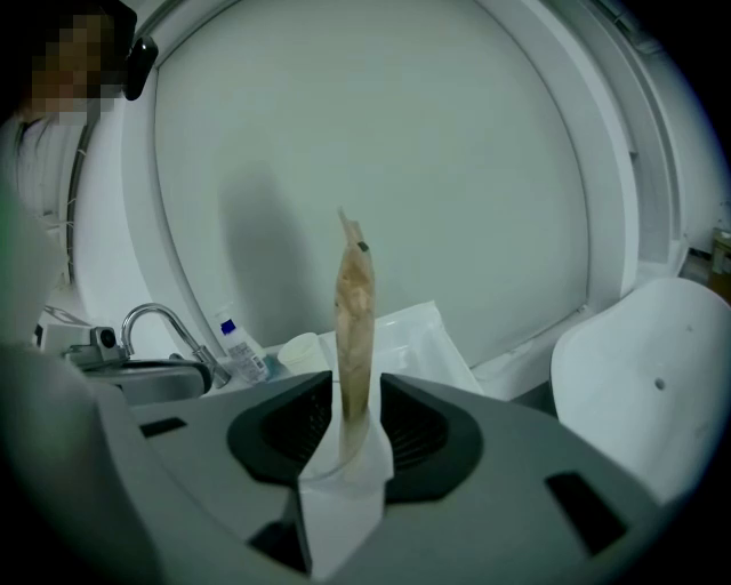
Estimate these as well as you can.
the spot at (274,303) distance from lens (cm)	46.9
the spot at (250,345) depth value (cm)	26.6
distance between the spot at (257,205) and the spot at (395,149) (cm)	37.0
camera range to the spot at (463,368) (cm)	18.8
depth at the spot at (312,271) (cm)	43.4
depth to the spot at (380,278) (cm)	43.2
